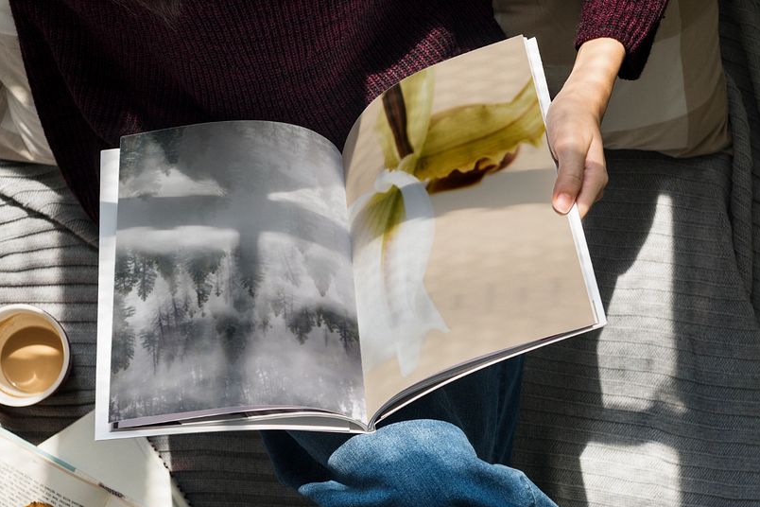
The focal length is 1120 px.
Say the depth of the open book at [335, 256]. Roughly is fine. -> 100 centimeters
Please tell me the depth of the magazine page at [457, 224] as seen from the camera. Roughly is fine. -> 94 centimeters
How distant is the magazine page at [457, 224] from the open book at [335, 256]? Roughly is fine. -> 12 centimeters
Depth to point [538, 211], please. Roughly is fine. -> 91 centimeters
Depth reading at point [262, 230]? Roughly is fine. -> 99 centimeters
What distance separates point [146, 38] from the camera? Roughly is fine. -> 105 centimeters
